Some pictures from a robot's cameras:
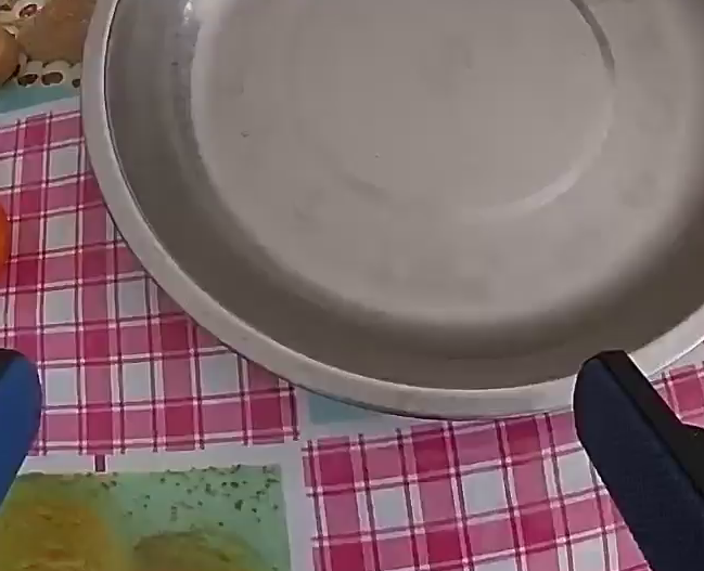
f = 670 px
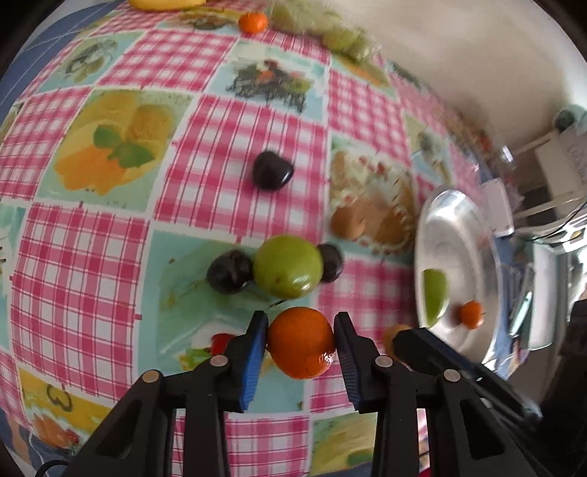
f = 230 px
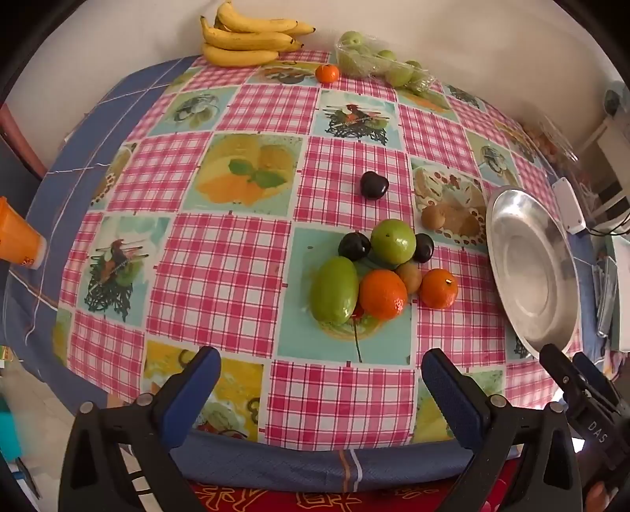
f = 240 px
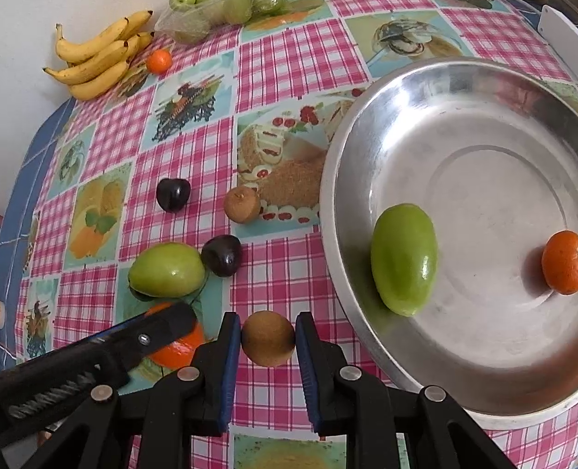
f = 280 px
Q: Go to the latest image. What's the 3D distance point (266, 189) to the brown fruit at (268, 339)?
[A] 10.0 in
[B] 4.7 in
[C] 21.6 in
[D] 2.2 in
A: B
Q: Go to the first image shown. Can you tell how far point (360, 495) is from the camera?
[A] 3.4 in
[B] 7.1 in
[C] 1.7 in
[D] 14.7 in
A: B
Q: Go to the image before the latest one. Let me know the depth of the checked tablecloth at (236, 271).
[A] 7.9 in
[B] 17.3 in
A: A
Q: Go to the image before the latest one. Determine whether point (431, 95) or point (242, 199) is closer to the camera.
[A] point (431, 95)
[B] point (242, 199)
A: B
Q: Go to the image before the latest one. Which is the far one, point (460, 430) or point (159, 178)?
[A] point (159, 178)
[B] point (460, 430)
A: A
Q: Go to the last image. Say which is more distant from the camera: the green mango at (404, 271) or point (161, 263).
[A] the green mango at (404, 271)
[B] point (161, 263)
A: B
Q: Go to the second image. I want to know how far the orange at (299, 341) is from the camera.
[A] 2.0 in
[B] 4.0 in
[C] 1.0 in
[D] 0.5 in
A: B
